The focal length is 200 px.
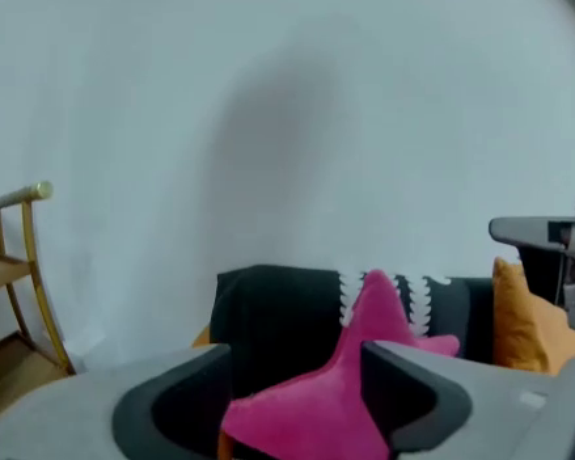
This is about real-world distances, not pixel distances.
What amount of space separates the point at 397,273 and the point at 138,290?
55.3 centimetres

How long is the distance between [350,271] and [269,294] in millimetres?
149

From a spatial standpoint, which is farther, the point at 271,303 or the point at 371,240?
the point at 371,240

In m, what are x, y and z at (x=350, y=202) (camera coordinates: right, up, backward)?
(0.111, 0.050, -0.341)

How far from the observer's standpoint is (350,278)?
1.045 ft

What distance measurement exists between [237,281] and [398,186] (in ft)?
1.094

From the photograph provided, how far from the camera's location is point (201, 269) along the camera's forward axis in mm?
362

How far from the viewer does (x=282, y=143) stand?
13.21 inches

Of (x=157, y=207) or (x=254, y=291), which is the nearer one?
(x=254, y=291)

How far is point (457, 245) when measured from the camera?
33.6 centimetres

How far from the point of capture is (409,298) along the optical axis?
29.9 cm

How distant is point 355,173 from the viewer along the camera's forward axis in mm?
336

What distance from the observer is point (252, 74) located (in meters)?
0.322

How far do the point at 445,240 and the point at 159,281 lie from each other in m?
0.604

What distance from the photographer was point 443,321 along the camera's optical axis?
0.283 meters

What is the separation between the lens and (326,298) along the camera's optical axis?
30.0 cm

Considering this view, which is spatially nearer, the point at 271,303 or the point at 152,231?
the point at 271,303

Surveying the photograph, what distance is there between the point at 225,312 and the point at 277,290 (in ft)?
0.290

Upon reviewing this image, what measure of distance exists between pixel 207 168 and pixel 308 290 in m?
0.278

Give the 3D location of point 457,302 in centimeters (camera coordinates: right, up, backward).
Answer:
(33.2, -13.3, -29.2)

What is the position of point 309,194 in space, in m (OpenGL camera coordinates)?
(0.038, 0.062, -0.343)
